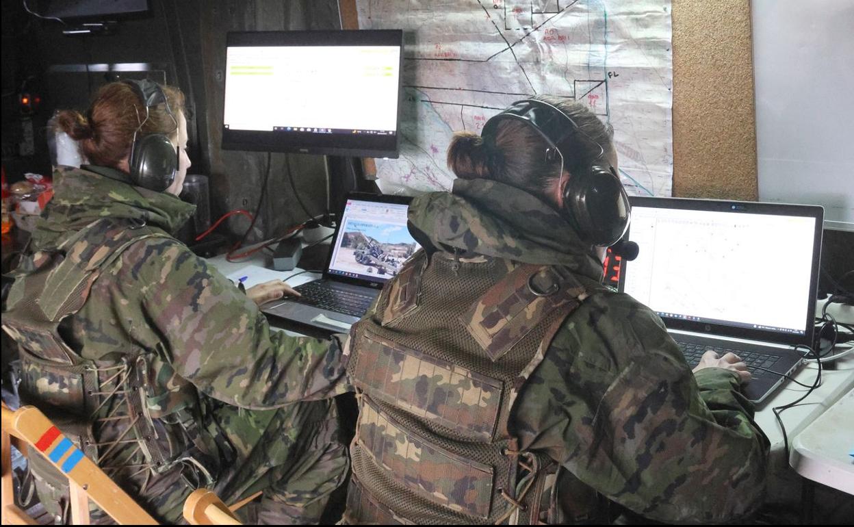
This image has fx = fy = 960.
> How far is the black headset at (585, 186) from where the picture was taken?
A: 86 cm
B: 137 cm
B
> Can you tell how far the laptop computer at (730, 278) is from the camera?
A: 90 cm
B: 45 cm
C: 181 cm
C
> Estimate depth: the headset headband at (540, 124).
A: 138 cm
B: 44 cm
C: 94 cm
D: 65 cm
A
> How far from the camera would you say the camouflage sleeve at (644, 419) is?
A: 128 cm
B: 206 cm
A
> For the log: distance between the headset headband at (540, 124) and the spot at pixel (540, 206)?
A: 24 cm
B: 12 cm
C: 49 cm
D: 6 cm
B
